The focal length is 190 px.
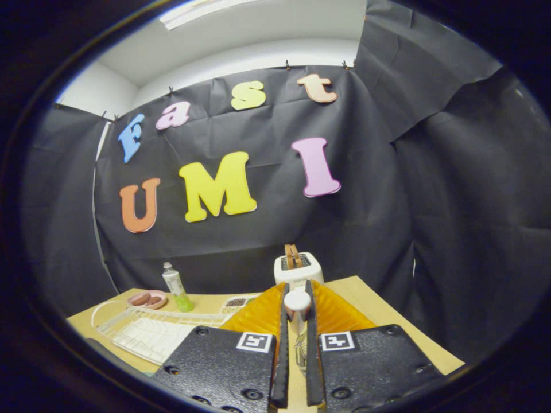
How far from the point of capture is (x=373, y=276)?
702 mm

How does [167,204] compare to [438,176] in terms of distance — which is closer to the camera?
[438,176]

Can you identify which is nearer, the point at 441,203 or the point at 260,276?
the point at 441,203

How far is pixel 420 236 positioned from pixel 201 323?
0.945m

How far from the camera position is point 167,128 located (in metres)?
0.823

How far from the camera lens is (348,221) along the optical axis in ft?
2.457

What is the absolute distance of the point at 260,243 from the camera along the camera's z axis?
0.745 m

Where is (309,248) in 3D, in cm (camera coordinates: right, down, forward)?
(13.6, 20.1, 74.0)

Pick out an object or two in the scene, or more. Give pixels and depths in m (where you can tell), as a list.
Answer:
- dish rack [153,332]
- counter [385,312]: 0.307 m
- toaster [298,266]
- bottle [177,287]: 0.503 m
- pink dish [149,298]

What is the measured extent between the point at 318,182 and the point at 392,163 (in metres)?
0.387

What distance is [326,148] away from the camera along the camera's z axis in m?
0.780

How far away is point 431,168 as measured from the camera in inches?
20.11

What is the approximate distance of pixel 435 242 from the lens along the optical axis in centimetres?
53.4

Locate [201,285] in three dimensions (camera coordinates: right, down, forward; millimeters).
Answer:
(-350, 407, 722)

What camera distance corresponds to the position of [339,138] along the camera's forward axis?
771 mm

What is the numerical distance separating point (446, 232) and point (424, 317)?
21.64 inches

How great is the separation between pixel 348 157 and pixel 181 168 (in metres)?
0.794

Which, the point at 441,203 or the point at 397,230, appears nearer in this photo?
the point at 441,203
